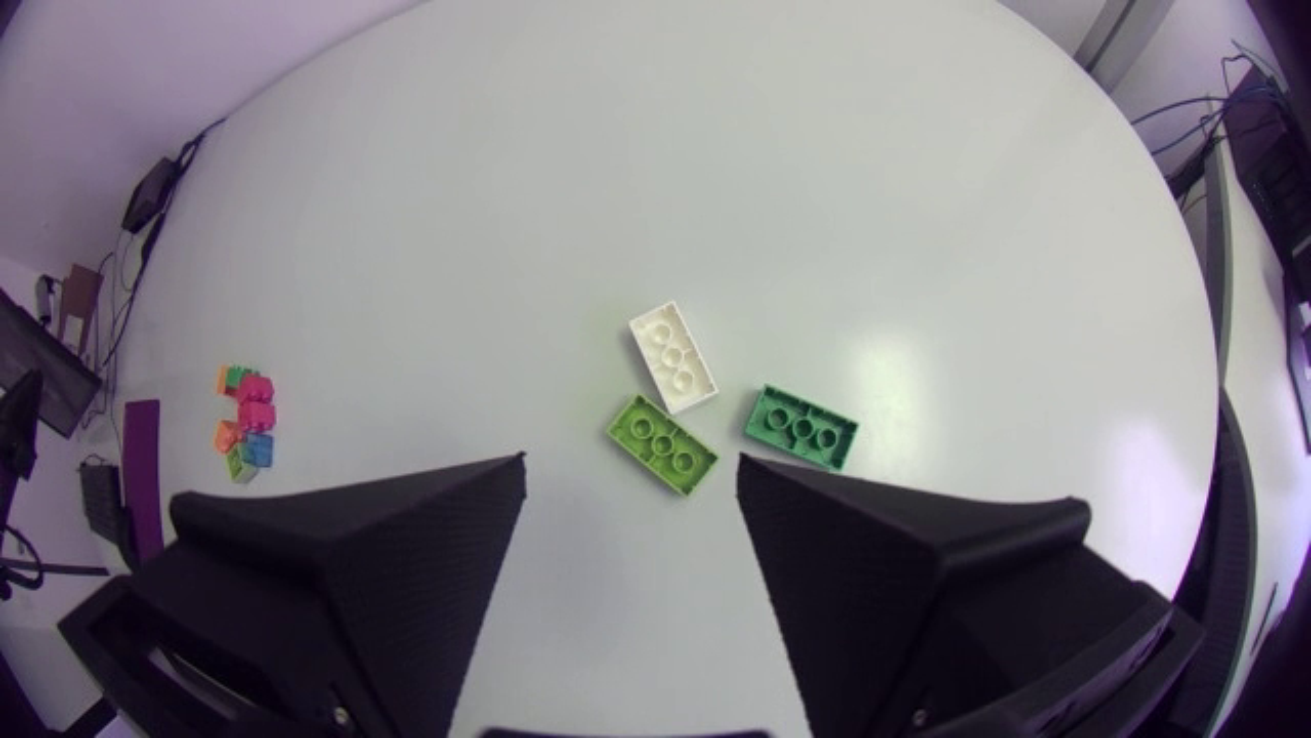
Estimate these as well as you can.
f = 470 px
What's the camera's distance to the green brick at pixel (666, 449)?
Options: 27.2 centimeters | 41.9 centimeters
27.2 centimeters
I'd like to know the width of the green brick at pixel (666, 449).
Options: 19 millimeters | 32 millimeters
32 millimeters
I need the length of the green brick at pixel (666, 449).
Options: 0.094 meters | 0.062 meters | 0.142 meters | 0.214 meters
0.062 meters
